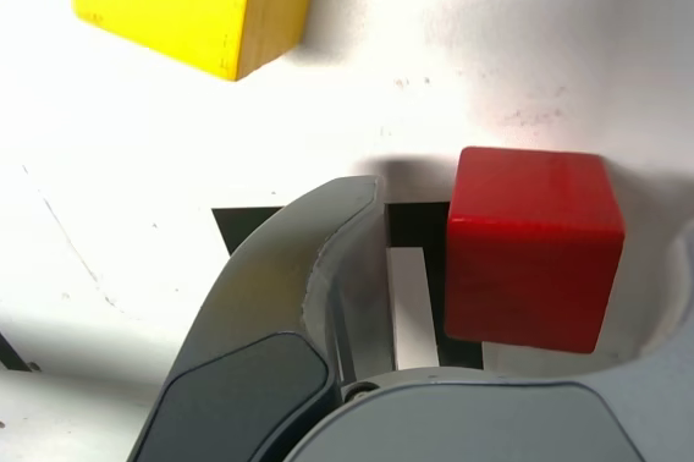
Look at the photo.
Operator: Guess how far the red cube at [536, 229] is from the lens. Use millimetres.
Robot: around 106 millimeters
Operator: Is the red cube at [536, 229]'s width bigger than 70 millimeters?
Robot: no
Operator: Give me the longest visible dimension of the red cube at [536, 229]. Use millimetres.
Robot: around 54 millimeters
